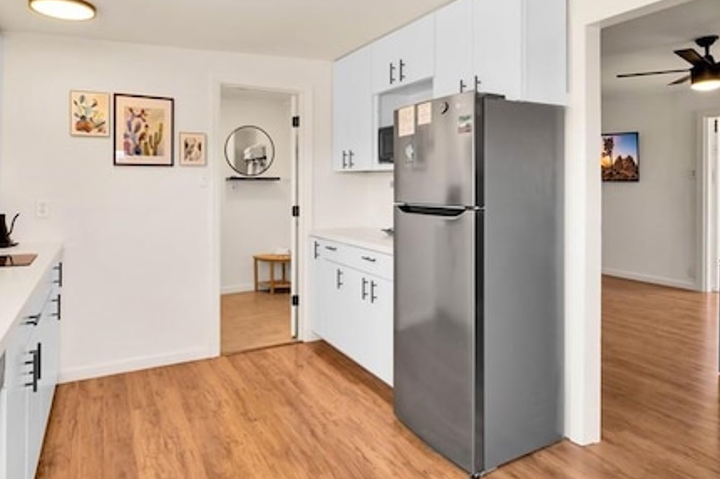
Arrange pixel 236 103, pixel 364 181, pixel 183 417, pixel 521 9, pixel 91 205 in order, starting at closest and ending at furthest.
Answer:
pixel 521 9 → pixel 183 417 → pixel 91 205 → pixel 364 181 → pixel 236 103

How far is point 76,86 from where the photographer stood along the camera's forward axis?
3140mm

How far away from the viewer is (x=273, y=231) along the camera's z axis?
6.05m

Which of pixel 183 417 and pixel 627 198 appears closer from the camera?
pixel 183 417

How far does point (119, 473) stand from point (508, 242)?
6.55 feet

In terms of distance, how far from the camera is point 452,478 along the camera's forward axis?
7.40 feet

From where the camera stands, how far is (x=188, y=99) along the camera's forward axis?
3463 millimetres

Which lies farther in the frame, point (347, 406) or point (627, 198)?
point (627, 198)

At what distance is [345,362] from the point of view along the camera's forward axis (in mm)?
3660

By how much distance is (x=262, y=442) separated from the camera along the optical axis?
2.52m

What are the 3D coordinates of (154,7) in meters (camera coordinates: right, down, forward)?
(-1.13, -1.28, 2.62)

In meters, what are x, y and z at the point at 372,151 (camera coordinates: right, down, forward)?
(0.09, -0.63, 3.48)

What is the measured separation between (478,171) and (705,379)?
2.38 m

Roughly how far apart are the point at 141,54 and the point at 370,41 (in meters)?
1.59

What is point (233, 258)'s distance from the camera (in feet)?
19.1

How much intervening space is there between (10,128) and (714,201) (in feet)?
21.9

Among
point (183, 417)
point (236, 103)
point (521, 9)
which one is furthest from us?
point (236, 103)

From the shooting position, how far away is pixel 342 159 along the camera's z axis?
12.7ft

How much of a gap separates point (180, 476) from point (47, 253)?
52.8 inches

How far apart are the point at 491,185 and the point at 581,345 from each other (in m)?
0.94

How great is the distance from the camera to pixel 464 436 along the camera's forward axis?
228cm

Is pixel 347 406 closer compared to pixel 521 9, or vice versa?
pixel 521 9

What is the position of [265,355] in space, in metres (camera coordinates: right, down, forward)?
(-0.71, 0.85, 3.75)
